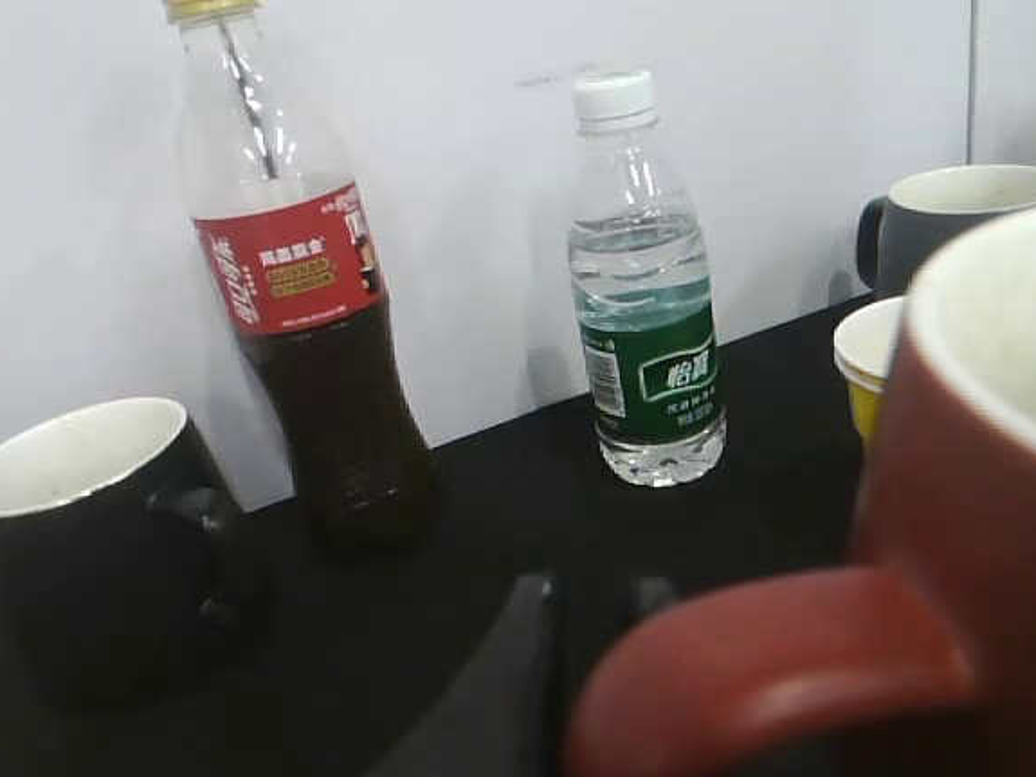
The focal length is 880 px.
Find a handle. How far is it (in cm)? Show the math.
Position in the image: (872, 215)
Opposite edges: (863, 282), (875, 198)
Size in pixels = √((875 − 863)² + (282 − 198)²) = 85 px
Real size ≈ 4.8 cm
Distance = focal length × real size / size in pixels = 880 × 4.8 / 85 = 49.7 cm
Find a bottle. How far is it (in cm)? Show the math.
Position in the image: (636, 253)
Opposite edges: (614, 70), (666, 485)
Size in pixels = √((666 − 614)² + (485 − 70)²) = 418 px
Real size ≈ 17.4 cm
Distance = focal length × real size / size in pixels = 880 × 17.4 / 418 = 36.6 cm
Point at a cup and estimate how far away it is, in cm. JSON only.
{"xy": [885, 262], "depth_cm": 45.5}
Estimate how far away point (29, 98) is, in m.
0.341
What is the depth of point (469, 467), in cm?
43.9
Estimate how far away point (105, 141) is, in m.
0.356
